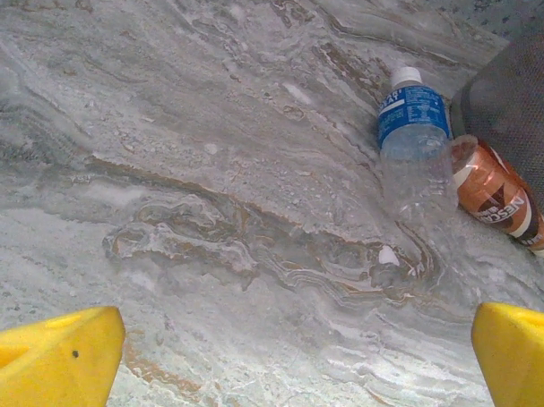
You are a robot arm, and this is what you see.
Question: As a diptych made by cutting this image in two, which panel shows the white cap @ 407,73, right or left?
A) right
B) left
Answer: A

Question: If a crop mistakenly cut the brown bottle @ 495,194 out of the photo, which half was kept, right or left?
A) right
B) left
Answer: B

Question: If you pull the blue-labelled bottle @ 413,124 toward the centre of the photo, on which side of it are you, left or right?
A) left
B) right
Answer: A

Question: If a zoomed-in crop is centered on the brown bottle @ 495,194 and I want it on the white cap @ 407,73 instead, which way do I slide the crop, left or right?
A) right
B) left
Answer: B

Question: For someone being photographed and looking back at this camera, is the blue-labelled bottle @ 413,124 on their left or right?
A) right
B) left
Answer: B

